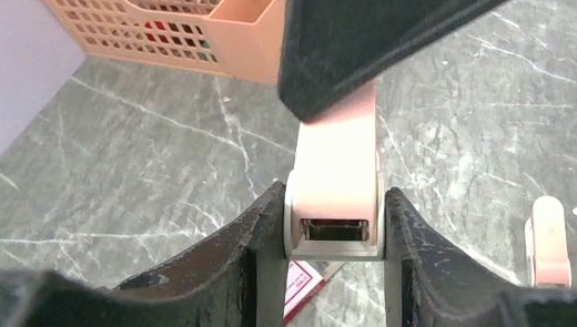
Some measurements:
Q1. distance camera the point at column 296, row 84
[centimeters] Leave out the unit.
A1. 13

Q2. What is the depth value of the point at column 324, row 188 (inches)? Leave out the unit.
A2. 5

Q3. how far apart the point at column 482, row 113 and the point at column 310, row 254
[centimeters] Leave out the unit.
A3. 37

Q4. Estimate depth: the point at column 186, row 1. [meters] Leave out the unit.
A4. 0.66

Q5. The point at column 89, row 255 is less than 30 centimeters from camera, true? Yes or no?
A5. no

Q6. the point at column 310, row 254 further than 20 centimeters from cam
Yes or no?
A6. no

